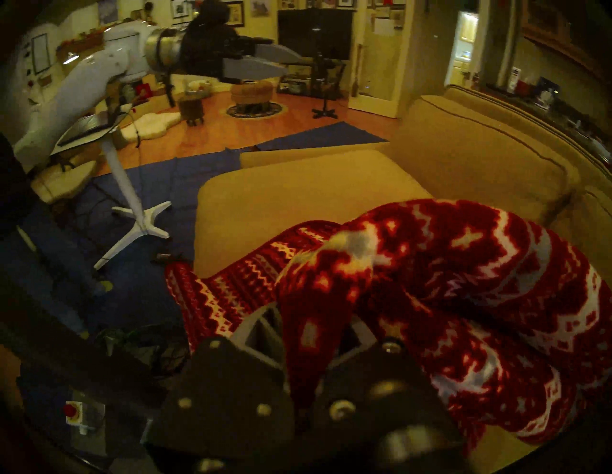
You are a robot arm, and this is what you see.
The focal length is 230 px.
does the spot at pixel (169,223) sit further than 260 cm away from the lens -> no
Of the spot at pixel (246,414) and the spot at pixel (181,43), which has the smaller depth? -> the spot at pixel (246,414)
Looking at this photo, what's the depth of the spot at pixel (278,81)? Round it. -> 437 cm
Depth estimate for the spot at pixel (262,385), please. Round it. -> 6 cm
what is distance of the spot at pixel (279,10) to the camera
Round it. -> 362 cm
